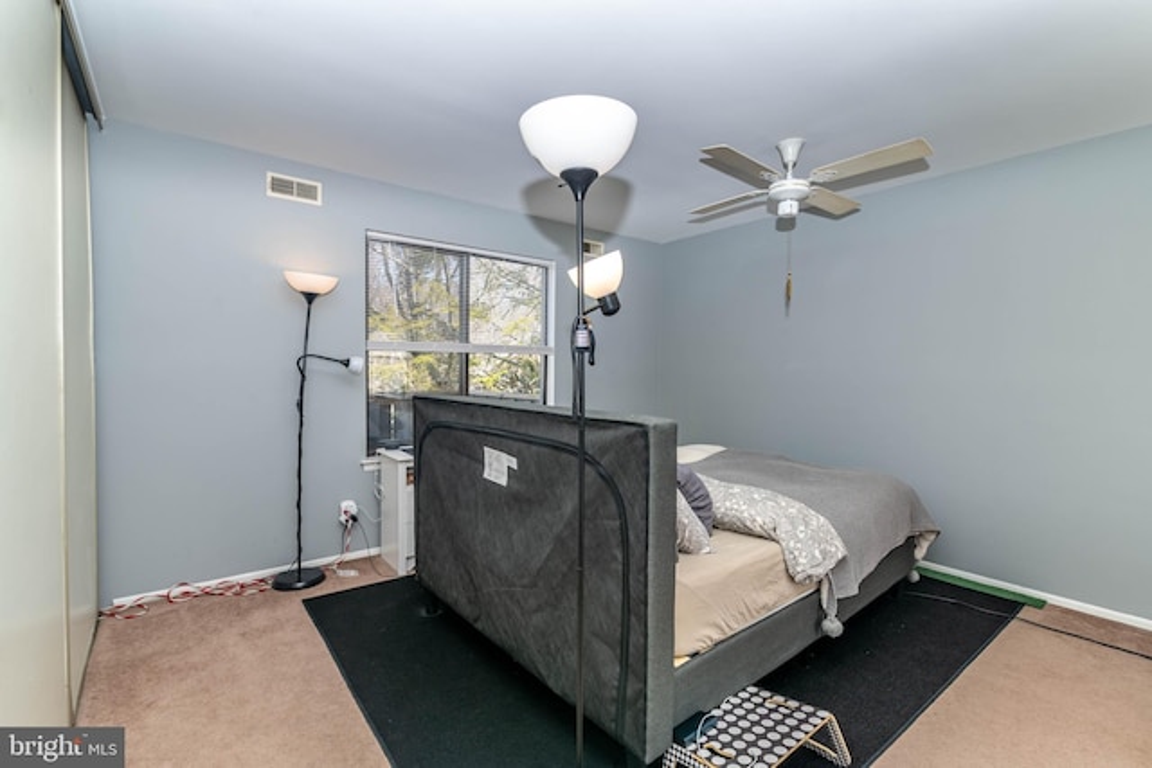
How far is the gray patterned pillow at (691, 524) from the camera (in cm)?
192.9
